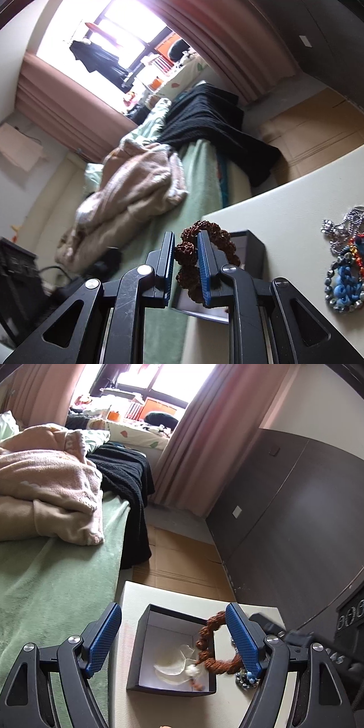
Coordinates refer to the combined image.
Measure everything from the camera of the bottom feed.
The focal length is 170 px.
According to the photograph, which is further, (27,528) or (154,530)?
(154,530)

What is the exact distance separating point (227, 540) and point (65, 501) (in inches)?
49.17

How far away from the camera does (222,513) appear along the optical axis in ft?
5.03

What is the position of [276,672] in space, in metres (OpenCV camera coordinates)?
(0.040, 0.050, 0.048)

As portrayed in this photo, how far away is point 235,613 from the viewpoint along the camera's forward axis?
99 mm

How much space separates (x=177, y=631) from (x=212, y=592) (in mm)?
848

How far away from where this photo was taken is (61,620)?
0.604 ft

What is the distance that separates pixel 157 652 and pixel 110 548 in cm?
24.4

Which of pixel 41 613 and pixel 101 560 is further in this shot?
pixel 101 560

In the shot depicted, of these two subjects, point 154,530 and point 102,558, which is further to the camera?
point 154,530

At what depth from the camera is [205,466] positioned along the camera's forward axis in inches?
55.47

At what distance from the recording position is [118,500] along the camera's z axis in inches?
20.24

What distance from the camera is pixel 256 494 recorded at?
117.1 cm

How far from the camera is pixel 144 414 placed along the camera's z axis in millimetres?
1650

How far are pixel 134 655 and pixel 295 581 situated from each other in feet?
2.70

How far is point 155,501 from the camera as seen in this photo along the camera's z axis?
152.4cm

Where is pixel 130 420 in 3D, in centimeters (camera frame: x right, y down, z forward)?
(-55.5, -145.4, 153.7)
